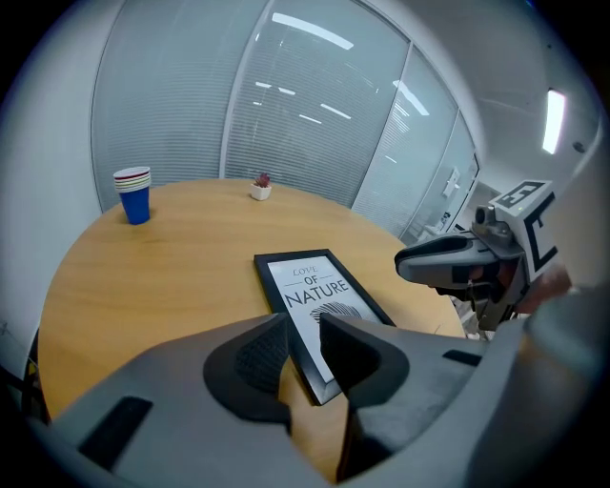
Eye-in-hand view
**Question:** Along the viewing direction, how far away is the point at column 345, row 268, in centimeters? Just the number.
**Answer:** 26.1

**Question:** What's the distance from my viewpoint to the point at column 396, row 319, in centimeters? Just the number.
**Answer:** 20.1

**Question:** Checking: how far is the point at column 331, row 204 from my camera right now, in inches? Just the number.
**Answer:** 28.0

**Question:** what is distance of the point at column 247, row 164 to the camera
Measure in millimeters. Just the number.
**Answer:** 847

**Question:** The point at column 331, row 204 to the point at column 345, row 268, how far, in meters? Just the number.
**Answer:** 0.517

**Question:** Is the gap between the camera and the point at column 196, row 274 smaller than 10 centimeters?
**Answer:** no

